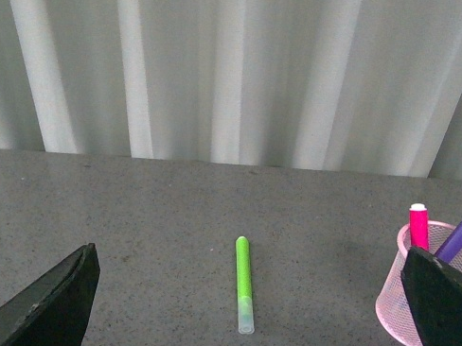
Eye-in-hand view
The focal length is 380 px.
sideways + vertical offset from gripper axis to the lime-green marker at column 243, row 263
0.028 m right / 0.238 m down.
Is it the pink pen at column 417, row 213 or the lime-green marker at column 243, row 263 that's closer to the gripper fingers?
The pink pen.
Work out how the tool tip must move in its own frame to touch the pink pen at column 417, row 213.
0.161 m right / 0.109 m down / 0.179 m forward.
